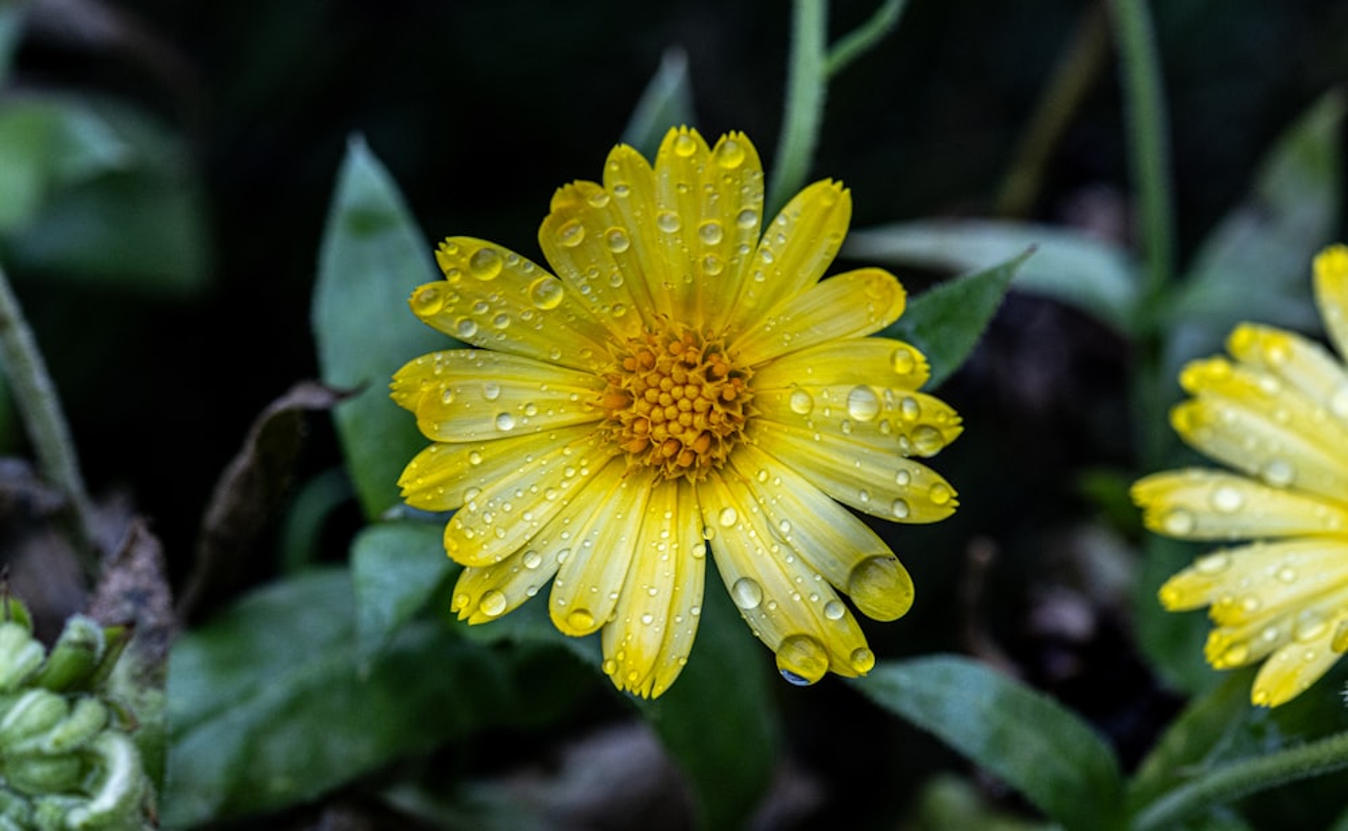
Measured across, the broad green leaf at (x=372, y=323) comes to 1.5 cm.
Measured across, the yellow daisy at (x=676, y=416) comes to 4.9 cm.
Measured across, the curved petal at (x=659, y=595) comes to 0.6 cm.
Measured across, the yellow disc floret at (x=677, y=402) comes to 1.4 cm.
